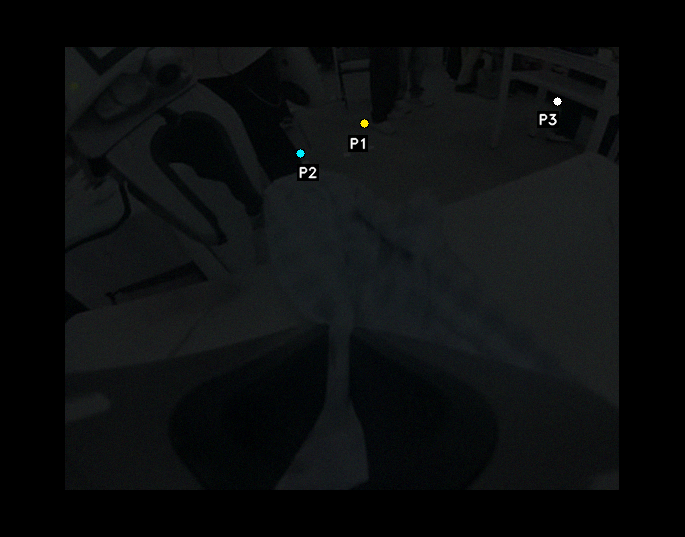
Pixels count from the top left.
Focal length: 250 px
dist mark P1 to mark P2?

~0.73 m

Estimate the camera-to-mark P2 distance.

It's roughly 1.89 m from the lens.

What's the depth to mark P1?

2.09 m.

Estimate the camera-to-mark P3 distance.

It's roughly 2.03 m from the lens.

